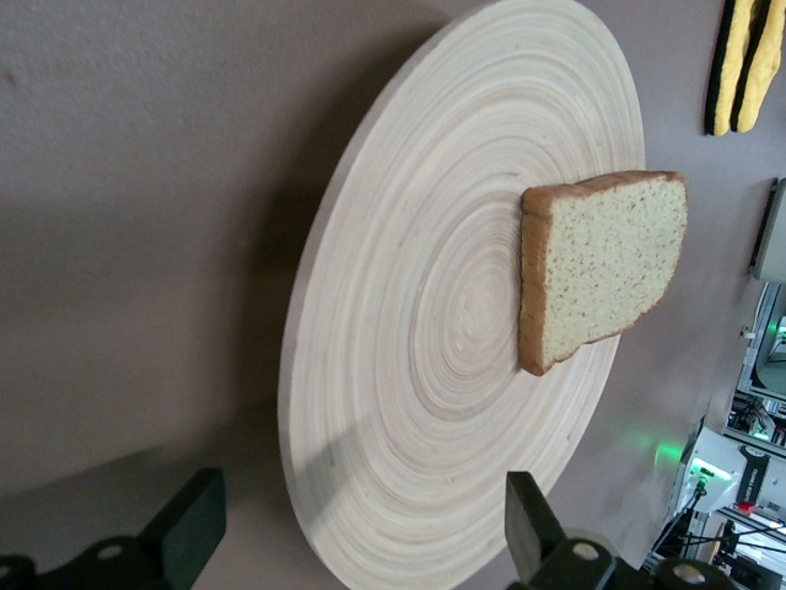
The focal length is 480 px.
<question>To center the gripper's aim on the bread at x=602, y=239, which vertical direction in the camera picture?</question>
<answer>up</answer>
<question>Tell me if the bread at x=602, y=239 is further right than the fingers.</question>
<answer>Yes.</answer>
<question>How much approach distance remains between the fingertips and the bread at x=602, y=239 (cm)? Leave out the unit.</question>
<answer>12.8</answer>
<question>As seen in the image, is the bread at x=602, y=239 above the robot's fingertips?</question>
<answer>Yes.</answer>
